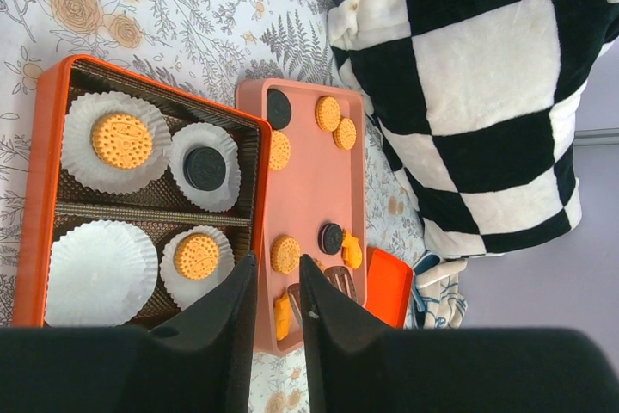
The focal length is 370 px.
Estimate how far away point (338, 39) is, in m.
0.55
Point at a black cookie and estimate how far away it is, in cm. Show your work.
Position in the image: (205, 169)
Edge pixels: (204, 147), (204, 190)
Apparent size = 190 - 147 = 43 px
Actual size ≈ 4.4 cm
Depth = focal length * actual size / apparent size = 370 * 4.4 / 43 = 37.9 cm
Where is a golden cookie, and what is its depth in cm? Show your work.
Position in the image: (122, 135)
Edge pixels: (92, 141), (150, 141)
Apparent size = 150 - 92 = 58 px
Actual size ≈ 4.7 cm
Depth = focal length * actual size / apparent size = 370 * 4.7 / 58 = 30.0 cm
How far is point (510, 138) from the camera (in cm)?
53.1
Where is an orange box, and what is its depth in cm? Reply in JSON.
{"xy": [64, 204], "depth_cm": 25.6}
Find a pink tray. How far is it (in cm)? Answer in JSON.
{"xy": [316, 194], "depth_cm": 52.6}
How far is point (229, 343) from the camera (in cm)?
7.2
